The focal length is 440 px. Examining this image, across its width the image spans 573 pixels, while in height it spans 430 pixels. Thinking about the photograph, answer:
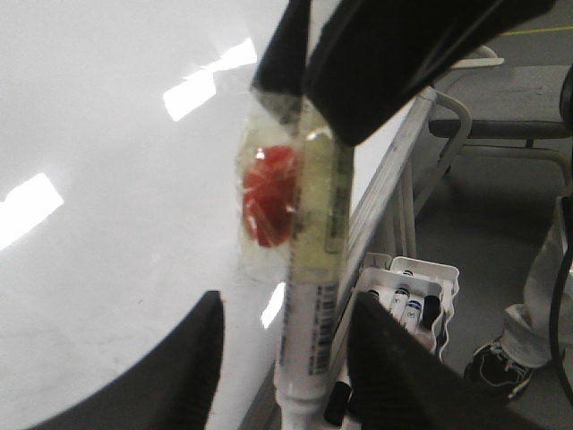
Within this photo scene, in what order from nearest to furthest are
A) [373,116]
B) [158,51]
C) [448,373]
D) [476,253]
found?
1. [448,373]
2. [373,116]
3. [158,51]
4. [476,253]

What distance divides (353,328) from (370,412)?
19mm

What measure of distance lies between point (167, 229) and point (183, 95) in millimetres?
116

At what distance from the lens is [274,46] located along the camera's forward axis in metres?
0.130

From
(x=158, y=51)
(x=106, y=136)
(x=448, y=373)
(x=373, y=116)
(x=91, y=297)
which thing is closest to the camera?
(x=448, y=373)

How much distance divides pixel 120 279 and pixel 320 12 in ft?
0.528

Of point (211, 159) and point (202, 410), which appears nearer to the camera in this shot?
point (202, 410)

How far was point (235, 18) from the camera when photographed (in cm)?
40.9

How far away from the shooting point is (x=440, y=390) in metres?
0.072

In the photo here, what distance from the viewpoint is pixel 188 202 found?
26.0cm

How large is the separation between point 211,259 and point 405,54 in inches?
6.69

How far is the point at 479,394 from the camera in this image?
0.072 m

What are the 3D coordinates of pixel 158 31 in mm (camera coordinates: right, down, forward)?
(-99, -127, 342)

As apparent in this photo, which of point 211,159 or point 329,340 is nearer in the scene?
point 329,340

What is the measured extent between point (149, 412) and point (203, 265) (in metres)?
0.178

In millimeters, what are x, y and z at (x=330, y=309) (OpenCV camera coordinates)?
(11, 28, 110)

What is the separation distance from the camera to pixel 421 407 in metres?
0.067

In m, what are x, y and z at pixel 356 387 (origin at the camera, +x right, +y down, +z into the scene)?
(0.016, 0.044, 0.104)

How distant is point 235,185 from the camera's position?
0.937ft

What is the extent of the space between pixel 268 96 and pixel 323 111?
26 millimetres

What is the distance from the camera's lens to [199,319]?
93 millimetres

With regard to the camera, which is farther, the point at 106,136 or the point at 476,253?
the point at 476,253

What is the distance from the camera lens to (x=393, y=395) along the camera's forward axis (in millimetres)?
78
